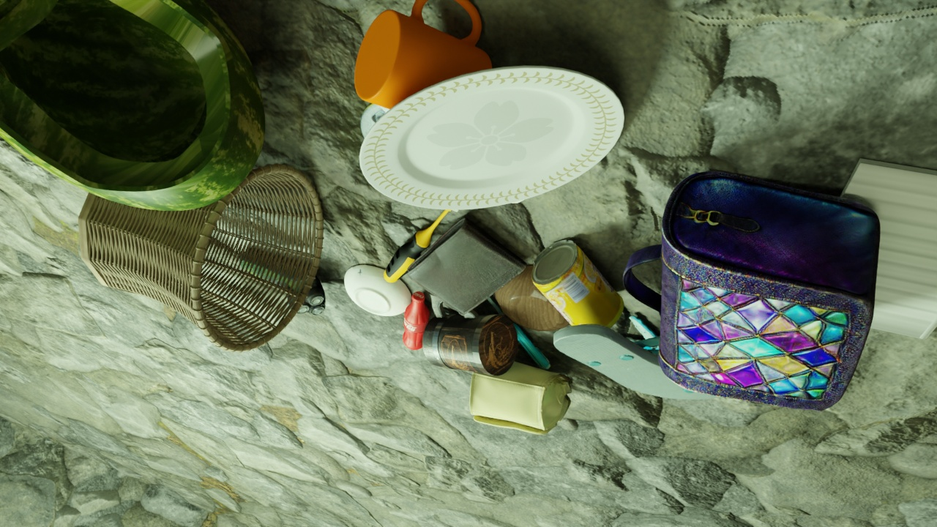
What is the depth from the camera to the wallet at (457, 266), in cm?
82.9
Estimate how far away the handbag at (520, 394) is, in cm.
94.3
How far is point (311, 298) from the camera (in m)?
0.951
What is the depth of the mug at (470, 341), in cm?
91.1
